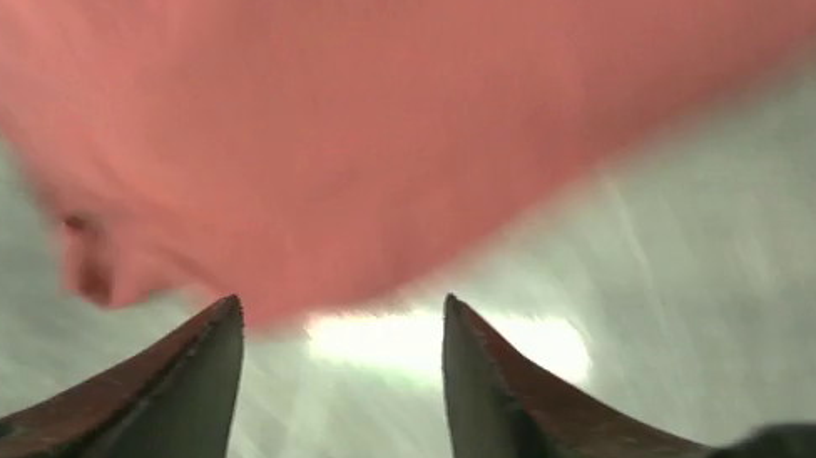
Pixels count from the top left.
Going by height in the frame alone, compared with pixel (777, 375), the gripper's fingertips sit higher.
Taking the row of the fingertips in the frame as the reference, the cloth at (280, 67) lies above it.
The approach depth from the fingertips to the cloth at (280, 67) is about 16.3 cm.
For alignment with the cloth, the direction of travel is left.
